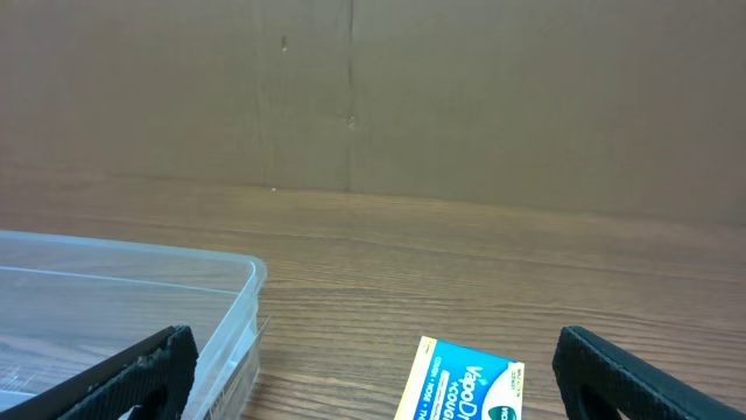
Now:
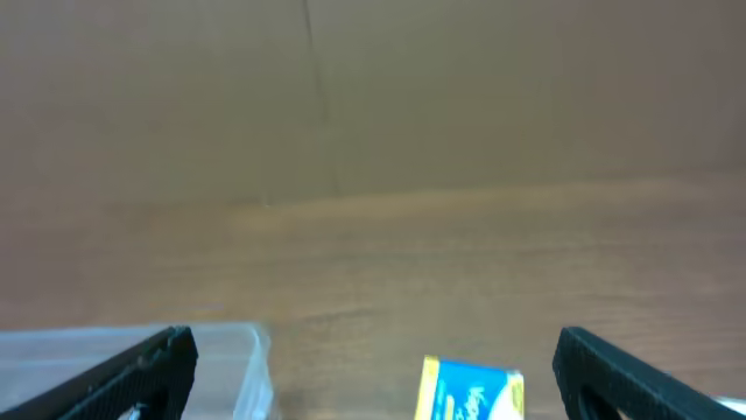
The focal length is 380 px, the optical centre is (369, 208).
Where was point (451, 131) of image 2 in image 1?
[467, 142]
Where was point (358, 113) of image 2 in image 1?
[380, 110]
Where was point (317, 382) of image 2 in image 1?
[302, 346]
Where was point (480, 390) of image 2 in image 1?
[478, 369]
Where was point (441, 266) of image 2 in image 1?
[442, 264]
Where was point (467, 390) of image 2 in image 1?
[464, 367]
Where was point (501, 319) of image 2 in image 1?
[500, 317]
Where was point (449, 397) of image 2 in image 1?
[444, 371]
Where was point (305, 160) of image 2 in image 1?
[320, 148]
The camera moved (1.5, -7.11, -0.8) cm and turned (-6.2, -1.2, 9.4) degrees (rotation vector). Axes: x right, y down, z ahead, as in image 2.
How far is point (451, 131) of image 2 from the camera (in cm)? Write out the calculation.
Same point in image 1: (467, 142)
Lens distortion: small
Without the rotation = (467, 142) rotated by (6.2, 1.2, -9.4) degrees = (462, 82)
Parallax in y = 82 - 131 = -49 px
Pixels from centre = 82 - 208 = -126 px
Depth = (focal length * move down - pixels from centre * move ahead) / parallax = (380 * (-7.11) - (-126) * (-0.8)) / (-49) = (-2701.8 - 100.8) / (-49) = -2802.6 / (-49) = 57.2 cm
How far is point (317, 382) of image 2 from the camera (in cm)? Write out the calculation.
Same point in image 1: (302, 346)
Lens distortion: small
Without the rotation = (302, 346) rotated by (6.2, 1.2, -9.4) degrees = (332, 309)
Parallax in y = 309 - 382 = -73 px
Pixels from centre = 309 - 208 = 101 px
Depth = (focal length * move down - pixels from centre * move ahead) / parallax = (380 * (-7.11) - 101 * (-0.8)) / (-73) = (-2701.8 - (-80.8)) / (-73) = -2621 / (-73) = 35.9 cm
